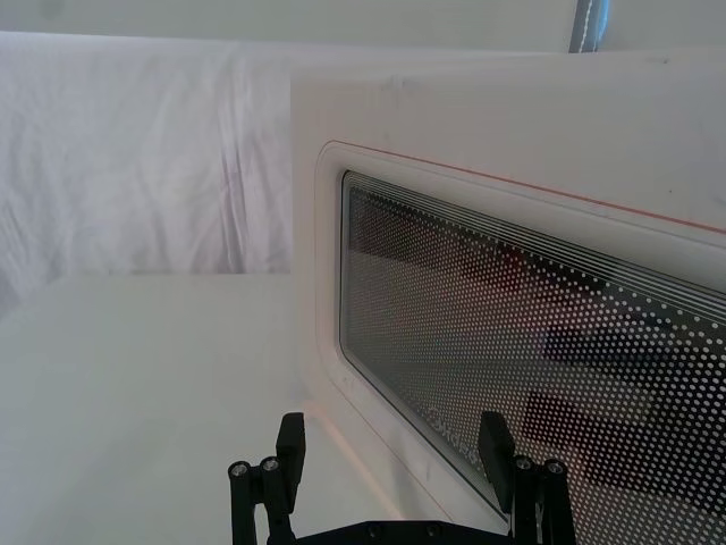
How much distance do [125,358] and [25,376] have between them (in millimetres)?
83

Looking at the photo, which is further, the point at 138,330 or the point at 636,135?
the point at 138,330

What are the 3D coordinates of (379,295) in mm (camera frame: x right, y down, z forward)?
(8, 13, 259)

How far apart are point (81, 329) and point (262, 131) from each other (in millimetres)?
342

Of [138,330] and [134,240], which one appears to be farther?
[134,240]

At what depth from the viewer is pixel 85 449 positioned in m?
0.332

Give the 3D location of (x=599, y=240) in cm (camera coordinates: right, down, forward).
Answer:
(8.0, -1.1, 15.3)

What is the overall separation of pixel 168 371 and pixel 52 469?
121 mm

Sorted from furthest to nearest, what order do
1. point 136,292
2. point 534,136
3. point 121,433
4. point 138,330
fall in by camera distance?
point 136,292 > point 138,330 > point 121,433 > point 534,136

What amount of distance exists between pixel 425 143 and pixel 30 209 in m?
0.671

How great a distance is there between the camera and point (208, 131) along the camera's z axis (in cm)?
62.5

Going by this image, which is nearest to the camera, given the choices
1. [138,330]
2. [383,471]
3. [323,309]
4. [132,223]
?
[383,471]

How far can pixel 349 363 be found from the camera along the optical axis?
30.4 centimetres

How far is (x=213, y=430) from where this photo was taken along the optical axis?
35.1 cm

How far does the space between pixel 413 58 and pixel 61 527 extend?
0.620 meters

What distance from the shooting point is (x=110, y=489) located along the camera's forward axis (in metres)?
0.299

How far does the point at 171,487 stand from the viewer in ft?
0.988

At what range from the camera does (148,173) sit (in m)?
0.635

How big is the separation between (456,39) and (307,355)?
0.742 meters

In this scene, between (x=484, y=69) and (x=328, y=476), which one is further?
(x=328, y=476)

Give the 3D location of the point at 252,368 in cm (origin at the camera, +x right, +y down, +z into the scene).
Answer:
(-10.8, 9.0, 42.7)

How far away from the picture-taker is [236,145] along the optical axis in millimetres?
634

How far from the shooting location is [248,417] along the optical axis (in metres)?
0.366
